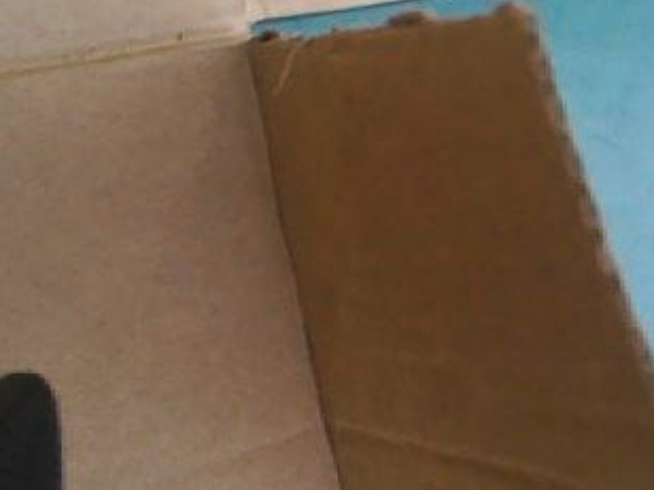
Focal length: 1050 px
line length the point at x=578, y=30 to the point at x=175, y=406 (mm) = 96
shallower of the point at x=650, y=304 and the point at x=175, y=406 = point at x=175, y=406
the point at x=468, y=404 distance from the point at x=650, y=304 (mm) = 88
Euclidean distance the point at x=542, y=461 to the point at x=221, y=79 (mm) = 85
